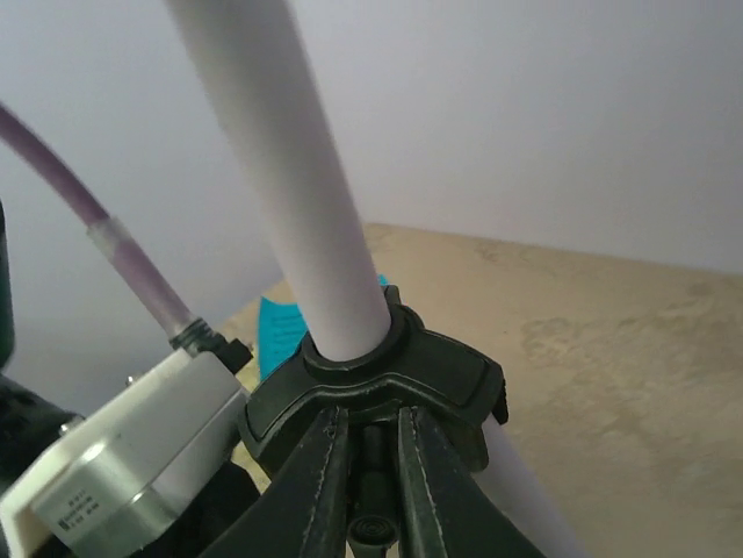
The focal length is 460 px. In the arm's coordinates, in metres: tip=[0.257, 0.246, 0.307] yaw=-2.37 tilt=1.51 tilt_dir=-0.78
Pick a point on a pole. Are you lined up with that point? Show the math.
Pole: at (244, 43)
Going straight down, the gripper lands at: (374, 434)
Error right in the picture ~ 0.000 m
Error up in the picture ~ 0.010 m
Picture right, in the arm's axes = (cos(yaw), sin(yaw)) = (cos(-2.37), sin(-2.37)) = (-0.717, -0.697)
Picture up, in the arm's axes = (-sin(yaw), cos(yaw)) = (0.697, -0.717)
Move = error right * picture right + error up * picture up = 0.000 * (-0.717, -0.697) + 0.010 * (0.697, -0.717) = (0.007, -0.007) m
Target = tip + move = (0.257, 0.246) + (0.007, -0.007) = (0.264, 0.239) m
Distance to move = sqrt(0.007**2 + (-0.007)**2) = 0.010 m
Lined up (within 0.02 m)? 0.010 < 0.02, so yes
